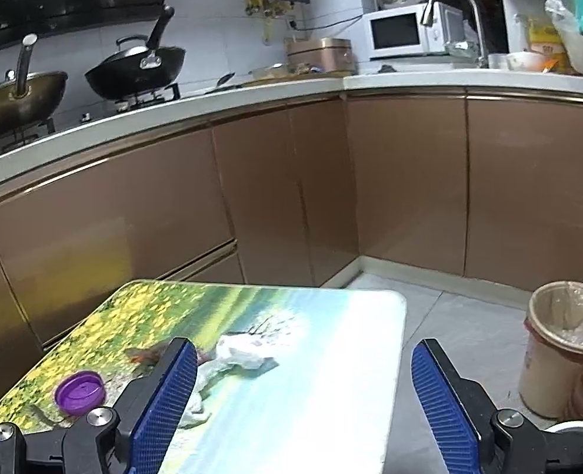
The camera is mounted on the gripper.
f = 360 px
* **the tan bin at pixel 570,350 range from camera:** 0.569m.
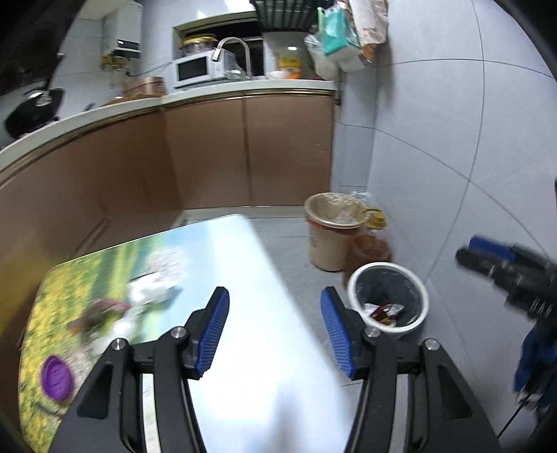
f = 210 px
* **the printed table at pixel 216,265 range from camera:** 0.355m.
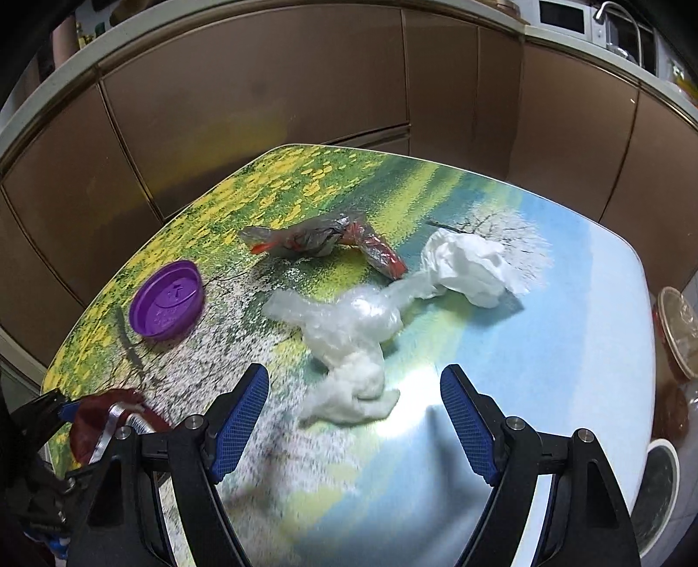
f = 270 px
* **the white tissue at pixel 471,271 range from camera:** 0.159m.
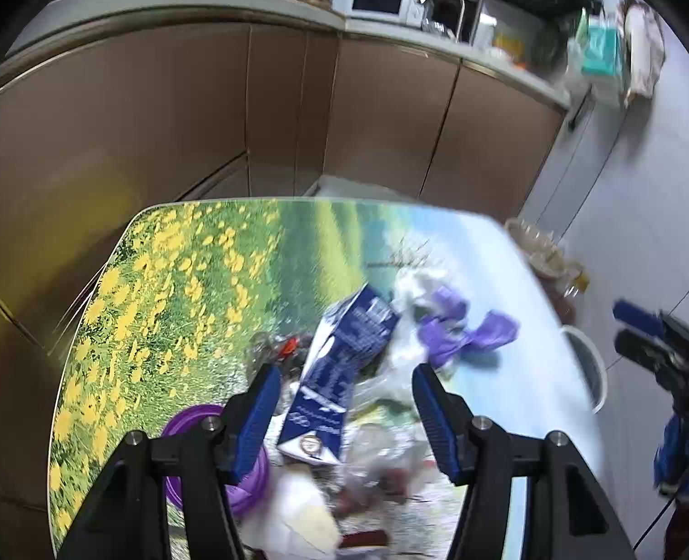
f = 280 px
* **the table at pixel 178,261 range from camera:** 0.277m.
